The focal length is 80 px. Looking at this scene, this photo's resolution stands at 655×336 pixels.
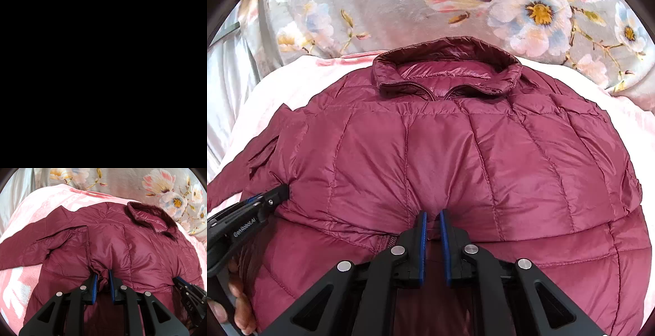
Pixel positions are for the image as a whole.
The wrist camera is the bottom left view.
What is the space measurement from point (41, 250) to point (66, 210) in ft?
0.410

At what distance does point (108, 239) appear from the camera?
0.427 ft

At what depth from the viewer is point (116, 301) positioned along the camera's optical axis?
0.062 meters

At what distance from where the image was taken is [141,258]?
0.393 feet

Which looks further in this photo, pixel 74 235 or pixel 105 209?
pixel 105 209

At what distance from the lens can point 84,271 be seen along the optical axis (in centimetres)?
11.3

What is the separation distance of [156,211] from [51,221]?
37.9 centimetres

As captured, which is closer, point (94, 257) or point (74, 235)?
point (94, 257)

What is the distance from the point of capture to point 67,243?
0.137 metres

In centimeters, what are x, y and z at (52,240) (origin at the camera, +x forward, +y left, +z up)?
(13.6, 10.3, 2.4)

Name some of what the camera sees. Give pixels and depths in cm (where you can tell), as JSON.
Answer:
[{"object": "pink blanket", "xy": [38, 206]}, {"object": "maroon quilted puffer jacket", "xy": [116, 245], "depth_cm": 12.4}]

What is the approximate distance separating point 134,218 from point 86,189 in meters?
0.352

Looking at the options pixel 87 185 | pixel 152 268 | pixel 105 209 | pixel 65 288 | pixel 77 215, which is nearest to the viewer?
pixel 65 288

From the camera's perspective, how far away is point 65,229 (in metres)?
0.145

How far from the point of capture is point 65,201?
258mm

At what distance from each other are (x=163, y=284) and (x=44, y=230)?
0.276 m

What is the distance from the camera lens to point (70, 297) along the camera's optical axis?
61mm

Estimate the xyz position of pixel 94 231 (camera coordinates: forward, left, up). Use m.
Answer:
(0.146, 0.017, 0.040)
